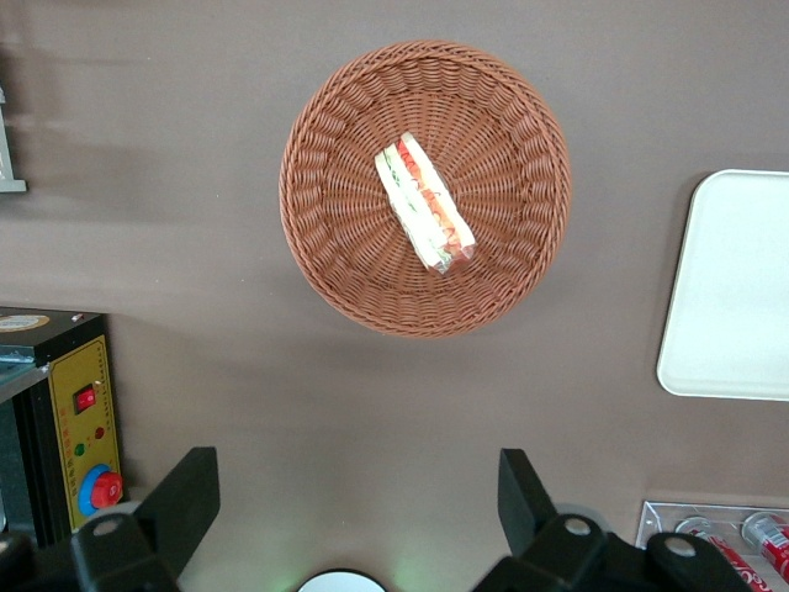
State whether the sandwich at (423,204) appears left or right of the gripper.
Right.
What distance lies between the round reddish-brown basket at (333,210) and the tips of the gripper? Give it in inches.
About 15.7in.
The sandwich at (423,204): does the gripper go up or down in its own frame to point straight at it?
Up.
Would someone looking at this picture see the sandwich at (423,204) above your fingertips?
Yes.
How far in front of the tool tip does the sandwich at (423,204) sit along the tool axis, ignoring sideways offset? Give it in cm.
About 29.9cm.
